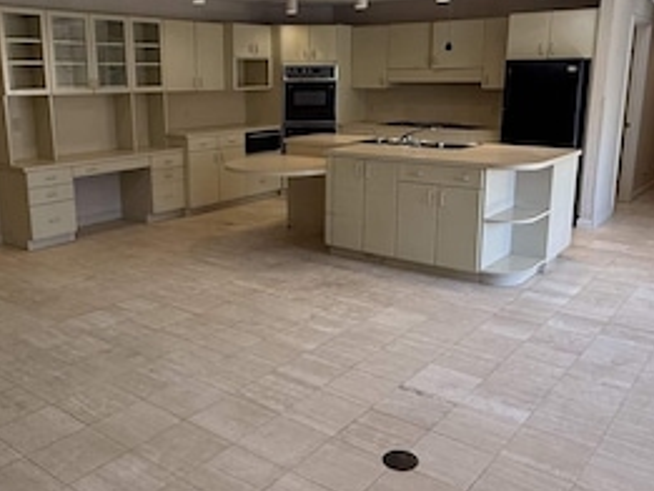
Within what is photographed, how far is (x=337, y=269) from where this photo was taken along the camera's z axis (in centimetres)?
506

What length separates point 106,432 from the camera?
8.97 feet

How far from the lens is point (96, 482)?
2.40 meters

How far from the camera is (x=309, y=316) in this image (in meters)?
4.05

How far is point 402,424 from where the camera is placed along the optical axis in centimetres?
283

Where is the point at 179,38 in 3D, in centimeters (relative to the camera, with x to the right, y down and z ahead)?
(-167, -230, 666)

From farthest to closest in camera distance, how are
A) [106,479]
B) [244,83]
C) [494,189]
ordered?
[244,83]
[494,189]
[106,479]

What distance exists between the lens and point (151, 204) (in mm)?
6551

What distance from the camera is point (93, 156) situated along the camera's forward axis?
6116mm

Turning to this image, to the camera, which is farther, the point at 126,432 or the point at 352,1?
the point at 352,1

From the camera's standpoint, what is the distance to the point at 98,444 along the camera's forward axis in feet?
8.66

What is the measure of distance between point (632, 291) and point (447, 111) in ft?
12.9

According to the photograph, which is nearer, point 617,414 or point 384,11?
point 617,414

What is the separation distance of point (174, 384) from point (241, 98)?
551 cm

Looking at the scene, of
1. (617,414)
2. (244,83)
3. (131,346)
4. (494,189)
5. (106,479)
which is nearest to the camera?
(106,479)

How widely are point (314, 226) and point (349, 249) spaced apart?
2.99 ft

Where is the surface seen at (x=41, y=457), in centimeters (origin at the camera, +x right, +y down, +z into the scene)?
(-120, 88, 254)

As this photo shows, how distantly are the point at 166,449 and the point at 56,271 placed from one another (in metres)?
2.89

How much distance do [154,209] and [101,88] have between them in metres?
1.36

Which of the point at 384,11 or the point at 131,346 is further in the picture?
the point at 384,11

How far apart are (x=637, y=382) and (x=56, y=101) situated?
5.54m

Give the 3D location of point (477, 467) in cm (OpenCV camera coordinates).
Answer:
(59, 88, 255)

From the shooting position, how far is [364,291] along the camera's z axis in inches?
178
